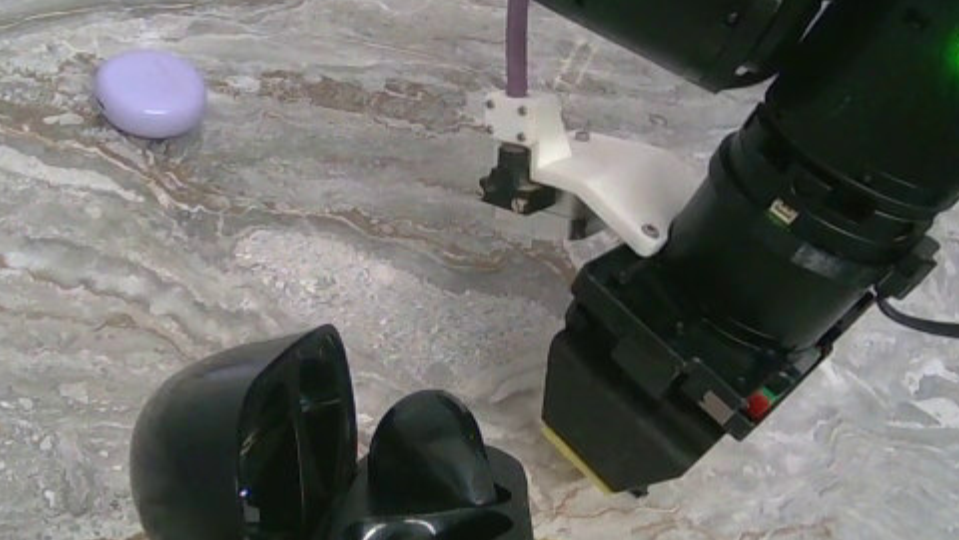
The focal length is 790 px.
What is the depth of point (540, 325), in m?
0.358
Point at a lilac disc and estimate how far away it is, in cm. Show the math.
Position in the image: (148, 91)
Edges: (96, 95), (206, 95)
Span in the image = 206 - 96 = 110 px
Physical span ≈ 4.8 cm
Distance = focal length * physical span / span in the image = 790 * 4.8 / 110 = 34.5 cm
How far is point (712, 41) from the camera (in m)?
0.193
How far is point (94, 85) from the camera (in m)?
0.351
